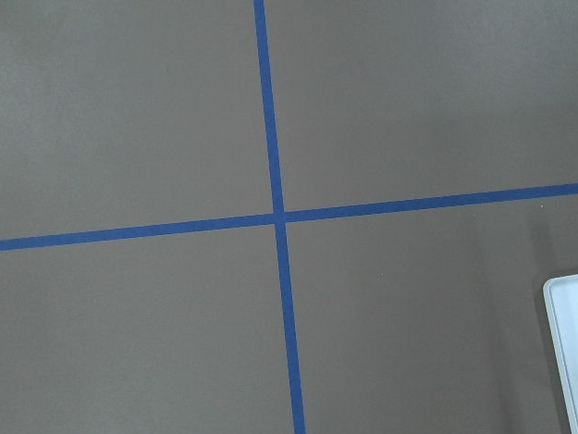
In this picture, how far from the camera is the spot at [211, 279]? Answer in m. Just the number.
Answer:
0.40
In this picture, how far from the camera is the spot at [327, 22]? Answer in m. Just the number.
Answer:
0.42
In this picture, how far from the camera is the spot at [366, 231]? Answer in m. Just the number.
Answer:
0.40
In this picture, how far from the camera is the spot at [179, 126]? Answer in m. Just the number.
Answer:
0.41
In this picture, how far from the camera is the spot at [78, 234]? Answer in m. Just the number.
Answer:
0.40
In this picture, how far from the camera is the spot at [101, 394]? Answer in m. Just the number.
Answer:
0.39
